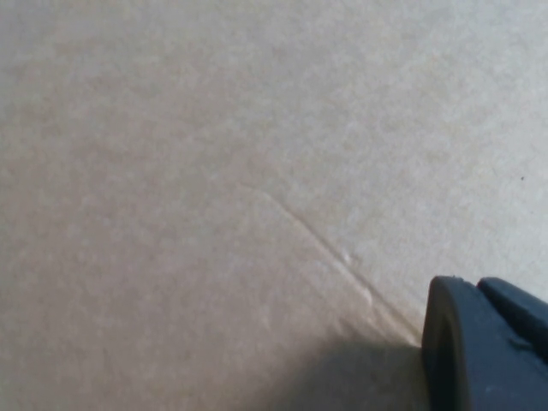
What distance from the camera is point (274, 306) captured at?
0.409 ft

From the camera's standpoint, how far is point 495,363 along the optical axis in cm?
8.2

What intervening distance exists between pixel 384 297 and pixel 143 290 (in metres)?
0.058

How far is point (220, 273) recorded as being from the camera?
0.417 ft

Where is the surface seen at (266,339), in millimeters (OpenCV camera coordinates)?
(-1, 30, 121)

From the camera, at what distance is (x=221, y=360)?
11.7cm

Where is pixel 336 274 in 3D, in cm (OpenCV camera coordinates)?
(1.7, 1.6, 13.0)

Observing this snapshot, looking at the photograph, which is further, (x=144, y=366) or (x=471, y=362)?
(x=144, y=366)

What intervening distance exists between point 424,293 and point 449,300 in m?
0.025

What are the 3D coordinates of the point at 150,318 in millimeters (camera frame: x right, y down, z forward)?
(-27, 25, 120)

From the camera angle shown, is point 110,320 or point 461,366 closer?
point 461,366

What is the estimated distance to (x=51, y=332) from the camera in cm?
11.7

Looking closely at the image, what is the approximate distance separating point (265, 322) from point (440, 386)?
0.133 ft

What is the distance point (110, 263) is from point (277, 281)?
41 mm

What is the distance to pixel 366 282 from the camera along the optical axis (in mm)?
128

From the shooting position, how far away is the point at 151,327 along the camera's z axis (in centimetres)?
11.9

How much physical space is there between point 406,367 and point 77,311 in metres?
0.077

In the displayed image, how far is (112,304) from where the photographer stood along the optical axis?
121 mm

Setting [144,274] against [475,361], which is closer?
[475,361]

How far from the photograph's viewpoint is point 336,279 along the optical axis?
12.9 cm
